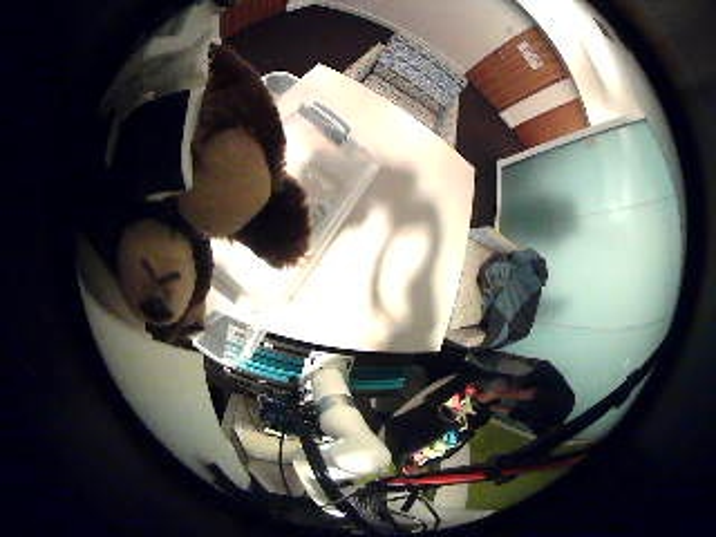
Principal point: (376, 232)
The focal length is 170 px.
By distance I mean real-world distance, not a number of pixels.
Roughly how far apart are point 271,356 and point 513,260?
165.2cm

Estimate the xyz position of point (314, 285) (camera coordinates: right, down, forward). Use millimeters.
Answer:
(-157, 137, 376)

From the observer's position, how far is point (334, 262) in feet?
1.325

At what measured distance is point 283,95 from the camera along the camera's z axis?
252 mm

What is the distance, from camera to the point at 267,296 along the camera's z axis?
0.283 metres

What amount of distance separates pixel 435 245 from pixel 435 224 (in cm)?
6.9

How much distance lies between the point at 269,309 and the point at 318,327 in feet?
0.744

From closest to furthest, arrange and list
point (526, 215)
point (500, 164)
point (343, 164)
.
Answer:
point (343, 164), point (526, 215), point (500, 164)

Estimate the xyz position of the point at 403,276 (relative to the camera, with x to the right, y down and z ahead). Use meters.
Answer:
(0.070, 0.143, 0.486)

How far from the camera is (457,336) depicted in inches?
35.78

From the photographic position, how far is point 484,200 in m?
2.144

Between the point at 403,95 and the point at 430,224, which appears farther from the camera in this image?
the point at 403,95

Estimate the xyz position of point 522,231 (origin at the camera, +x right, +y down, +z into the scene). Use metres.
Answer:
(1.920, 0.047, 1.841)

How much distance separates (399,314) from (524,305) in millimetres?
1260

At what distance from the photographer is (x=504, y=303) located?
1068mm

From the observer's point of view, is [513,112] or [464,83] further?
[513,112]

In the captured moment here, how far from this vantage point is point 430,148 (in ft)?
1.966

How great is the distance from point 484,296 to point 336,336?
1.260 metres

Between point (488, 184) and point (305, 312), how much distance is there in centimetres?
279.8

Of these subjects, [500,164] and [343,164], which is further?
[500,164]

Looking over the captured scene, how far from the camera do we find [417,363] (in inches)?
52.56

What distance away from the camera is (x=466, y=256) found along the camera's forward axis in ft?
3.603

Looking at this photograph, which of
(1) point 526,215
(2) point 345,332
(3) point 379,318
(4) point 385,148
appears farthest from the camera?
(1) point 526,215
